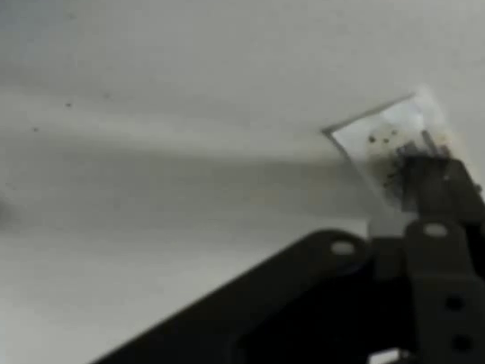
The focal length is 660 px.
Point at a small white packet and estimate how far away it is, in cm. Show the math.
Pixel: (401, 131)
Opposite edges: (360, 175), (440, 110)
Size in pixels = √((440 − 360)² + (175 − 110)²) = 103 px
Actual size ≈ 2.8 cm
Depth = focal length × actual size / size in pixels = 660 × 2.8 / 103 = 17.9 cm
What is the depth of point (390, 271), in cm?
12.3
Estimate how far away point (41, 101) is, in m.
0.17
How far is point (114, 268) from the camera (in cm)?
20.7
